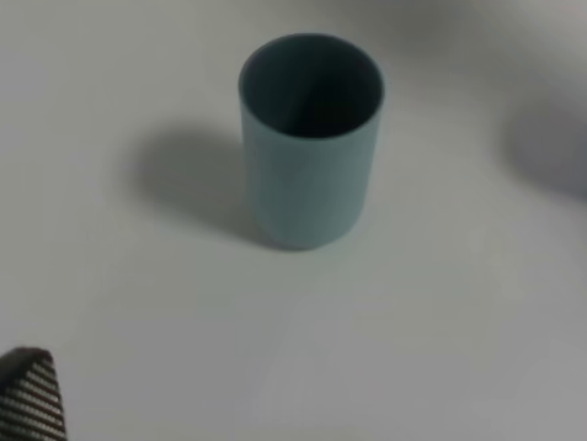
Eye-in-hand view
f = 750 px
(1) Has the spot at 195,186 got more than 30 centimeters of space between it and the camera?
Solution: Yes
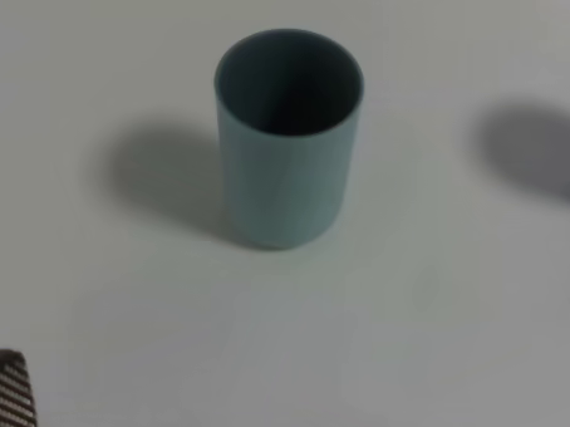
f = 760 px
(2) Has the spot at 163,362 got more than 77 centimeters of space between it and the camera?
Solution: No
